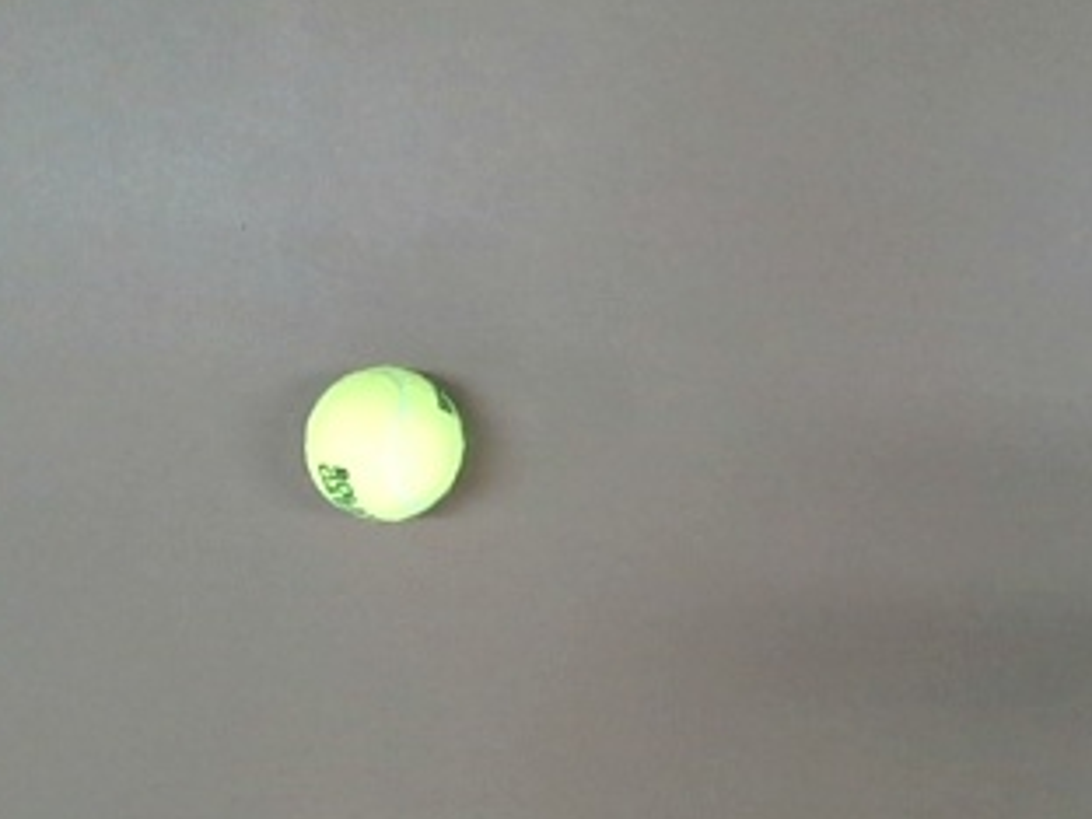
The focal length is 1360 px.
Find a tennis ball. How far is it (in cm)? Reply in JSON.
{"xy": [386, 435], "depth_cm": 57.4}
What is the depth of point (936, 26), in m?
0.612
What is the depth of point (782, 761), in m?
0.646
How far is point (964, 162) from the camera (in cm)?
61.8
